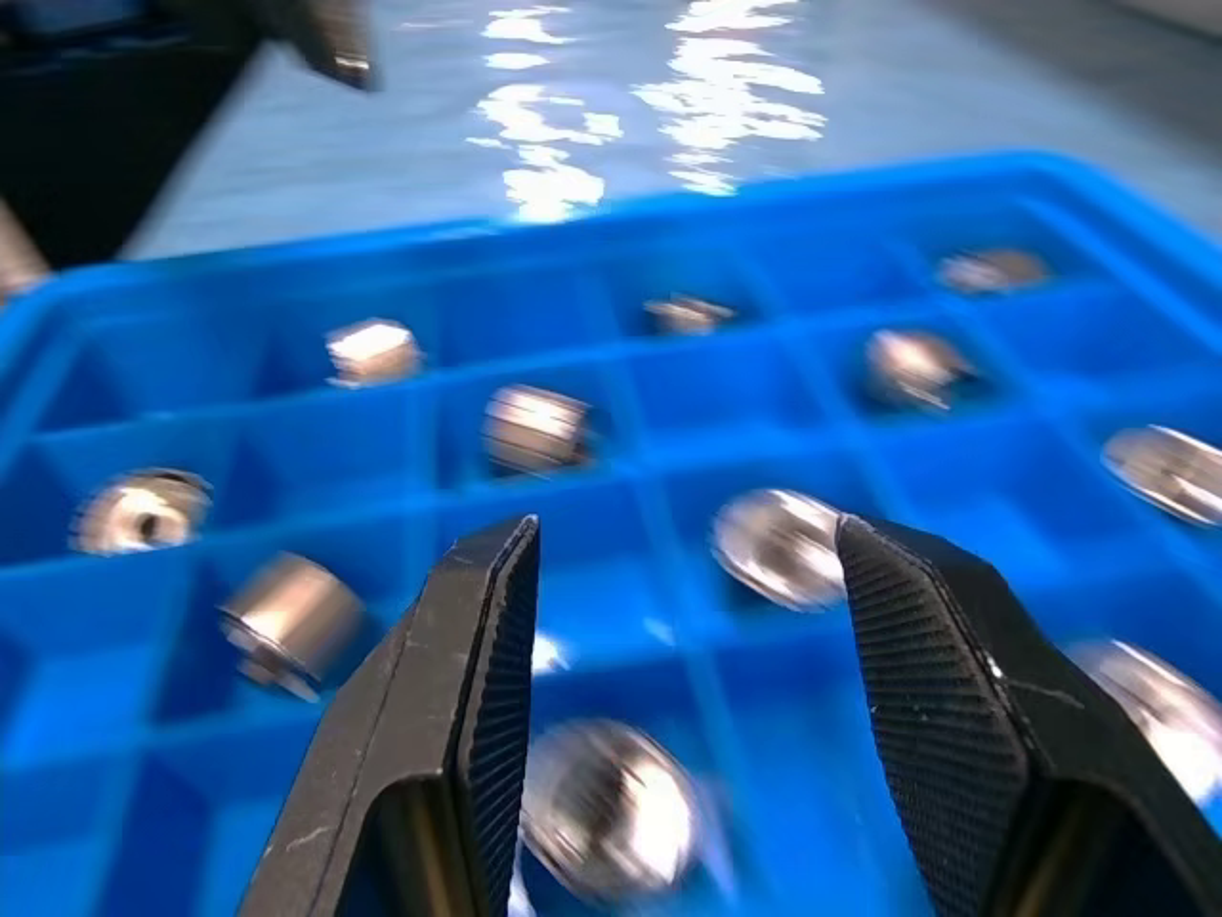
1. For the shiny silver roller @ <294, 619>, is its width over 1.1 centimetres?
yes
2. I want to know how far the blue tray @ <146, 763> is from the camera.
~13.9 centimetres
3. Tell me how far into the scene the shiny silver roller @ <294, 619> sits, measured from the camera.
~16.2 centimetres
